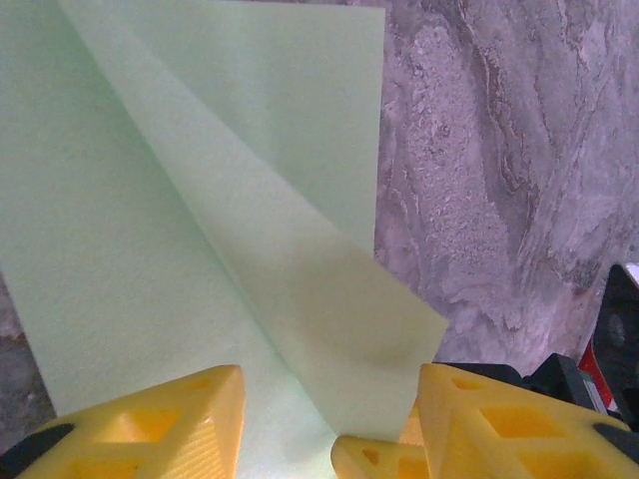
Question: How far is the point at <475, 252> beyond the sheet at <130, 259> as seen from the camera? [centimetres] No need to be exact.
Answer: Roughly 12 centimetres farther from the camera.

Question: camera to the point at <82, 233> distance pls
[centimetres] No need to be exact.
Answer: Depth: 8 centimetres.

Question: Looking at this photo, what's the depth of the point at <20, 213>? [centimetres] No need to be exact.
Answer: That's 7 centimetres.

Question: How far is the point at <331, 441> from where the picture was taken? [centimetres] No need to be exact.
Answer: 16 centimetres, roughly.

Question: how far apart the point at <293, 110> and the sheet at <130, 259>
[centimetres] No need to be exact.
Answer: That's roughly 6 centimetres.

